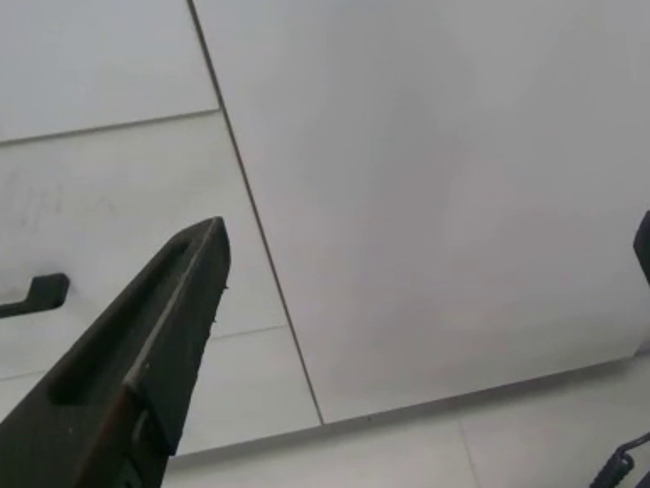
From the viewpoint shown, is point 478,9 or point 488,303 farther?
point 488,303

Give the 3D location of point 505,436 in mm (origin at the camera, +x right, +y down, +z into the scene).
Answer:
(241, 257, 714)

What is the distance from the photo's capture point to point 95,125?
0.304 m

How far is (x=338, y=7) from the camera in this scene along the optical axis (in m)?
0.269

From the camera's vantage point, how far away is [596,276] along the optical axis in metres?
0.493

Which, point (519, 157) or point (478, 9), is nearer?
point (478, 9)

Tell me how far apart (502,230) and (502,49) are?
0.158 m

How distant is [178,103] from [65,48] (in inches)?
2.12

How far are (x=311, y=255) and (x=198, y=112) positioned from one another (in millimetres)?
139

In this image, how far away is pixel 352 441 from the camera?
0.738 m

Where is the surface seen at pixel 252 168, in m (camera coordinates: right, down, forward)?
(-0.042, -0.045, 0.337)

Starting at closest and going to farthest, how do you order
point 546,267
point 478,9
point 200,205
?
point 478,9, point 200,205, point 546,267

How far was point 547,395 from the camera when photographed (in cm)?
74.0

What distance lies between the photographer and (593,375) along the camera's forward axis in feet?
2.460

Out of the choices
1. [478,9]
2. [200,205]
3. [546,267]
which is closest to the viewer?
[478,9]

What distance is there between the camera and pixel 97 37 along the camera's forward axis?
0.269 meters

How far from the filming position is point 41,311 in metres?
0.385

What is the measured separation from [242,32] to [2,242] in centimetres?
20.2

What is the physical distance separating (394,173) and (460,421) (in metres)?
0.495

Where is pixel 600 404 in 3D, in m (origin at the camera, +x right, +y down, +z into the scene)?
(0.380, 0.222, 0.724)

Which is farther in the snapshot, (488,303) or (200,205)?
(488,303)

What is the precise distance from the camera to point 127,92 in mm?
292

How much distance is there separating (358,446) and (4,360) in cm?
44.0
